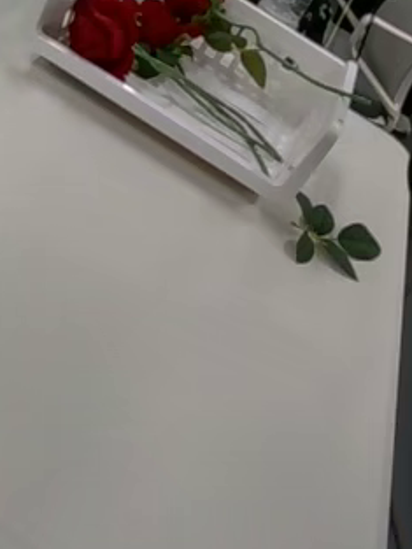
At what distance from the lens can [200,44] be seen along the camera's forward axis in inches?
36.89

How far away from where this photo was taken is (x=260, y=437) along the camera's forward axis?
561mm

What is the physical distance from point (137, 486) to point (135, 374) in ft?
0.292

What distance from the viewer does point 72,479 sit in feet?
1.507

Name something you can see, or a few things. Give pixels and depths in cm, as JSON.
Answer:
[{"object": "red flowers", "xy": [139, 21], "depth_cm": 83.5}]

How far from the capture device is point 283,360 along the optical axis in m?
0.634

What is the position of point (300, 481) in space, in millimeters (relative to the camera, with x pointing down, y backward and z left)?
(154, -553, -71)

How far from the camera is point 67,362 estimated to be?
516 mm

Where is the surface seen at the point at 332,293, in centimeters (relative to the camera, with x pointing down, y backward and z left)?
(1.8, -73.9, -13.1)

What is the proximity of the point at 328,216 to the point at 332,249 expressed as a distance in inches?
2.13

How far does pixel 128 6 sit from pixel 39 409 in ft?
1.665

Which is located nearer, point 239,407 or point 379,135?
point 239,407

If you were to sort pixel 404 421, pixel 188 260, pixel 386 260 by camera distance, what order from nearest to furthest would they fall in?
pixel 188 260, pixel 386 260, pixel 404 421

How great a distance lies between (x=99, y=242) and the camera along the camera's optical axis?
615mm

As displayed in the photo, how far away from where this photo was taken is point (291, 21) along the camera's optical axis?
0.982 meters

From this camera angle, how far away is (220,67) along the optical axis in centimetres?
94.3

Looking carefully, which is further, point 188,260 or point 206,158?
point 206,158

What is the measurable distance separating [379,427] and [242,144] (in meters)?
0.372
